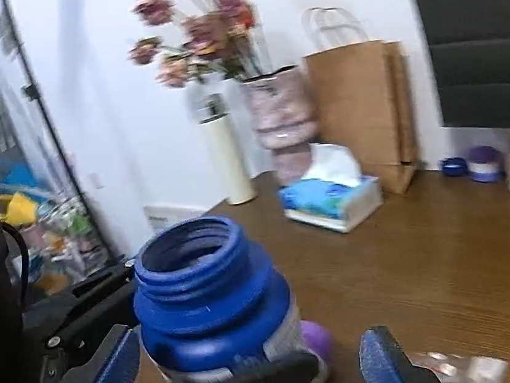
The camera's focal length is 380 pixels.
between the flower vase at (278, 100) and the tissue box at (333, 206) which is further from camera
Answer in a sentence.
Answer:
Comparing how far the flower vase at (278, 100) and the tissue box at (333, 206) are from the camera, the farther is the flower vase.
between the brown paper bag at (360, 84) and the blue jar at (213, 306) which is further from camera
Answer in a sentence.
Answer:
Comparing how far the brown paper bag at (360, 84) and the blue jar at (213, 306) are from the camera, the farther is the brown paper bag.
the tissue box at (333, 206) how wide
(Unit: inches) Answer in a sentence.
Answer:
Side to side, the width of the tissue box at (333, 206) is about 2.9 in.
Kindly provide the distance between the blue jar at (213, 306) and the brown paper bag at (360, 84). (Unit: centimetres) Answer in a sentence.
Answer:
Between the blue jar at (213, 306) and the brown paper bag at (360, 84), the distance is 59.6 cm.
